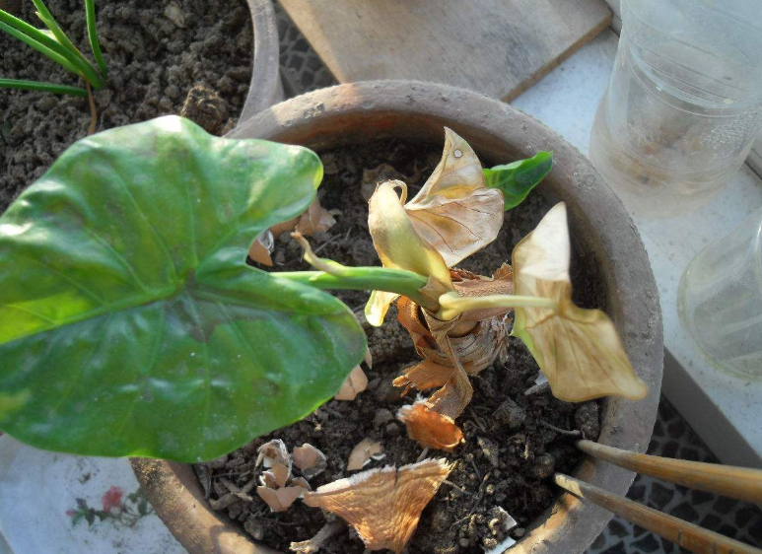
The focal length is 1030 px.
Measured across, the plant stem located at (366, 282) comes to 1 cm.
Of the curled dry leaf located at (568, 325) and the glossy green leaf located at (519, 177), the one farther from the camera is the glossy green leaf.
A string stretched from the plant stem located at (366, 282) to the curled dry leaf located at (568, 325) would measure 8 cm.
